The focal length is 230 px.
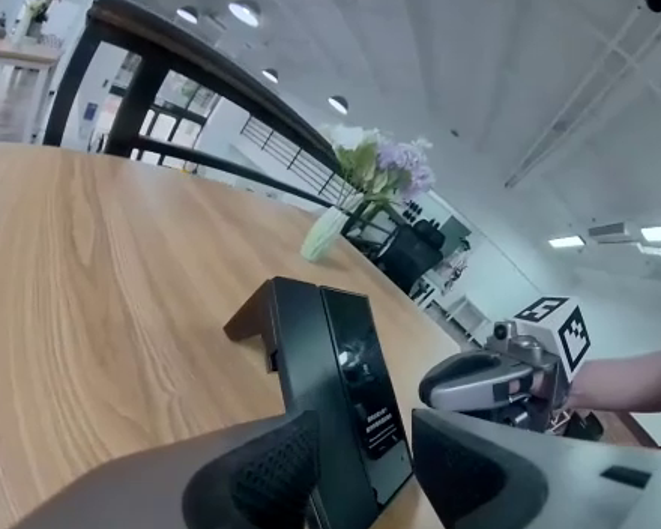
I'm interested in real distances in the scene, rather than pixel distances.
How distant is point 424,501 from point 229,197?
64.2 cm

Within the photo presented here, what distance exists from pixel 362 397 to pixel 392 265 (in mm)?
2081

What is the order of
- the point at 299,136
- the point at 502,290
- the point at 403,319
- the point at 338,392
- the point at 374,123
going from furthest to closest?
the point at 374,123 → the point at 502,290 → the point at 299,136 → the point at 403,319 → the point at 338,392

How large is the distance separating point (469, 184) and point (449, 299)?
8.753 feet

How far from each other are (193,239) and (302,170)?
221.98 inches

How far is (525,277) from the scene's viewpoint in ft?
12.895

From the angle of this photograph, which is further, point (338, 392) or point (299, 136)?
point (299, 136)

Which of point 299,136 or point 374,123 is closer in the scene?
point 299,136

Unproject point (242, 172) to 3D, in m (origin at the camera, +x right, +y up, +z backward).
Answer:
(-0.288, 0.304, -0.727)

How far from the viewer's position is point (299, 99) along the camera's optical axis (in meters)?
5.572

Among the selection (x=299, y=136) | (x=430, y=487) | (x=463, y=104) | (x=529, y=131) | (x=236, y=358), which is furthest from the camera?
(x=463, y=104)

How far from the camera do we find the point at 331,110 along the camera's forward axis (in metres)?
5.187

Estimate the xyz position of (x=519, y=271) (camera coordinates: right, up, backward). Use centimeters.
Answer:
(413.7, -0.8, -401.3)

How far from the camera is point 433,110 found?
3969 mm

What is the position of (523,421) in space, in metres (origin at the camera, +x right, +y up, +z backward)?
(0.188, -0.151, -0.140)

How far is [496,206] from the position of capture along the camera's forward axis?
420.0 cm

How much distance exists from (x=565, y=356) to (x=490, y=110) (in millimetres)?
4347

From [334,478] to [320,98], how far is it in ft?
22.977

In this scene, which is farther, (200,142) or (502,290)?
(200,142)

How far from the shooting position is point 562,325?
142mm

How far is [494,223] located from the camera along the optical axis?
421.0 centimetres

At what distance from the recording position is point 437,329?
713 millimetres

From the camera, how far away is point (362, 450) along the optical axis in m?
0.131
